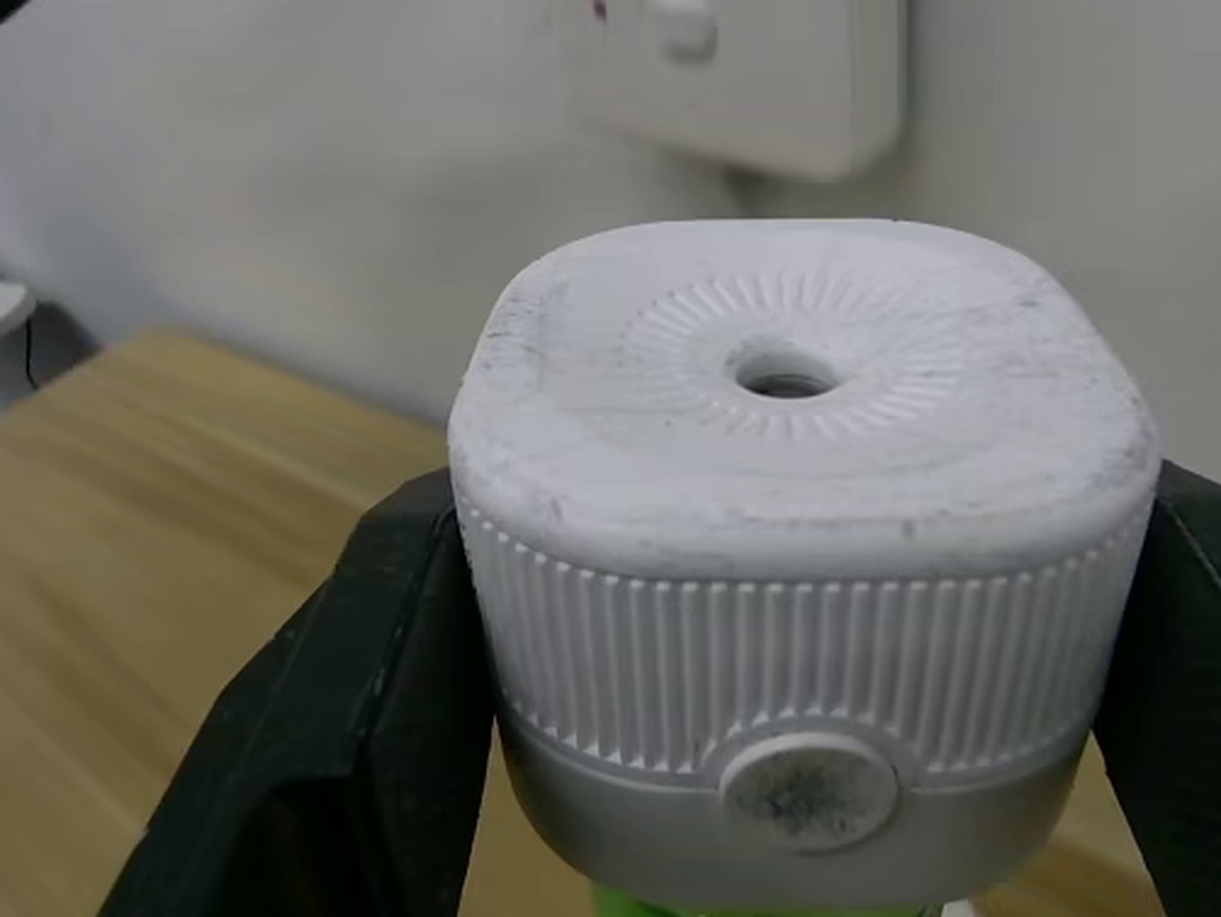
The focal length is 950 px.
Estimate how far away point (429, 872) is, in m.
0.067
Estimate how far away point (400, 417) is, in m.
0.474
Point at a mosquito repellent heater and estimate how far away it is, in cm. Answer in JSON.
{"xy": [796, 524], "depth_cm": 6.1}
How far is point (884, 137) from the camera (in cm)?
20.9
